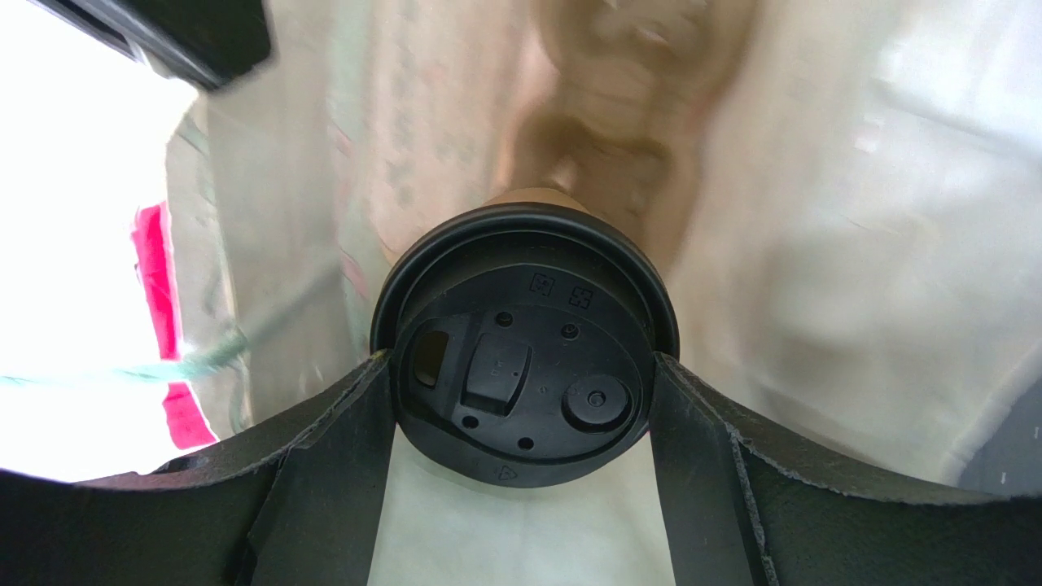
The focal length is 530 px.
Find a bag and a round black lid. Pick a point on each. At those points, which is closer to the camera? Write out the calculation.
Bag: at (844, 257), depth: about 21.8 cm
Round black lid: at (527, 355), depth: about 13.7 cm
Comparison: 13.7 < 21.8
Closer: round black lid
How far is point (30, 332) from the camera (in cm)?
53.0
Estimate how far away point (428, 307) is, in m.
0.128
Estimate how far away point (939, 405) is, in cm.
23.3
